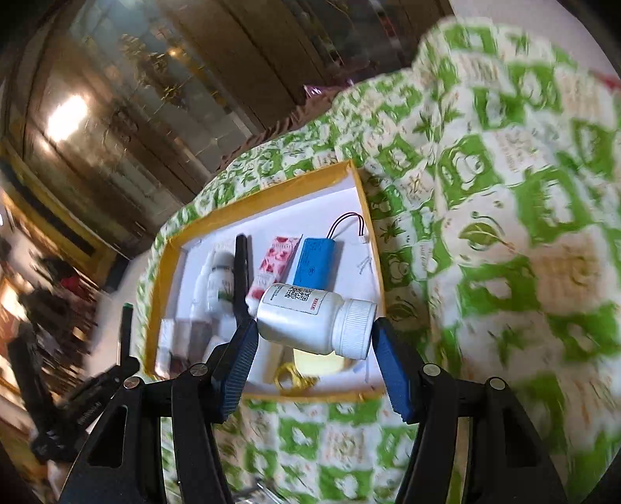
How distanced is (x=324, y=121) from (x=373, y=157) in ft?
0.761

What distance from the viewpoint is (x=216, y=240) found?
1.129 feet

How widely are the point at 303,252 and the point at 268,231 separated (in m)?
0.080

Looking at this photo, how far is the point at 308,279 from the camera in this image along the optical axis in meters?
0.224

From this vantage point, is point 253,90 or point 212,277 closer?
point 212,277

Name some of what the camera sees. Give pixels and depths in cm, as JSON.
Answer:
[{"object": "red-patterned tube", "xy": [274, 264], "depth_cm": 25.8}, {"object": "white pill bottle", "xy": [314, 319], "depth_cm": 11.2}, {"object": "blue battery pack", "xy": [312, 263], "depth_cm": 23.0}, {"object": "black comb", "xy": [241, 272], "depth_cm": 27.5}]

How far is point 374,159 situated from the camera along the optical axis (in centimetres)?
23.4

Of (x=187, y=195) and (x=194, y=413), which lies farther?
(x=187, y=195)

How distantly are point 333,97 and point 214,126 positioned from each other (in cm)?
81.5

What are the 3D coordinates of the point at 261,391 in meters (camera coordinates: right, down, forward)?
(-0.045, 0.128, 0.191)

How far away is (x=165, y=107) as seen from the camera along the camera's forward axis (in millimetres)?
884

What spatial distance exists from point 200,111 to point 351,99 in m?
0.966

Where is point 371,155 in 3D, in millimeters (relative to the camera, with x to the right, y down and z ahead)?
(64, -102, 234)

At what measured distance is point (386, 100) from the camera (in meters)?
0.252

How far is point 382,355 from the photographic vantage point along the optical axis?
92mm

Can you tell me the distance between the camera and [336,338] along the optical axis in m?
0.108

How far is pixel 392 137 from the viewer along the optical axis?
20.6 cm
